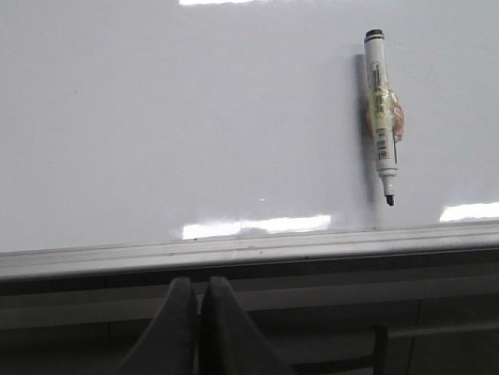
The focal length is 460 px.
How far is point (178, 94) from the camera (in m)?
0.36
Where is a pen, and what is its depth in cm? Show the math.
Pixel: (381, 97)
Edges: (375, 29), (391, 205)
Size in the image = √((391 − 375)² + (205 − 29)²) = 177 px
Actual size ≈ 13.7 cm
Distance = focal length × actual size ÷ size in the image = 460 × 13.7 ÷ 177 = 35.6 cm
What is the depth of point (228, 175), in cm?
35.1
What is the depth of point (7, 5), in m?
0.36
